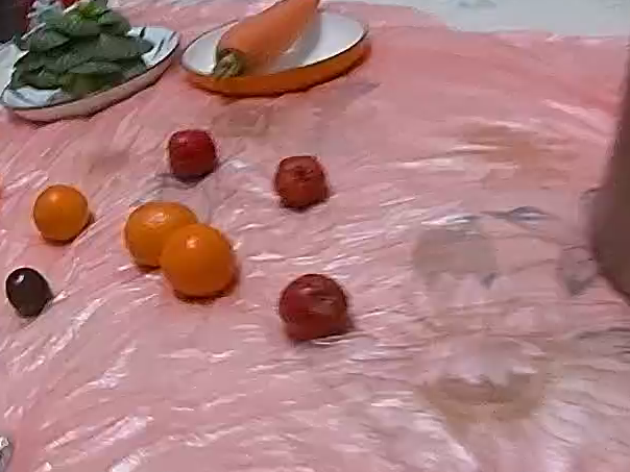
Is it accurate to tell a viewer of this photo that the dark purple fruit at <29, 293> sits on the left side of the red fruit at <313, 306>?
yes
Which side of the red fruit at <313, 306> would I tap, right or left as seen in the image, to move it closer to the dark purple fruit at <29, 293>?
right
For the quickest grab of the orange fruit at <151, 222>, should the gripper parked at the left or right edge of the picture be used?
left
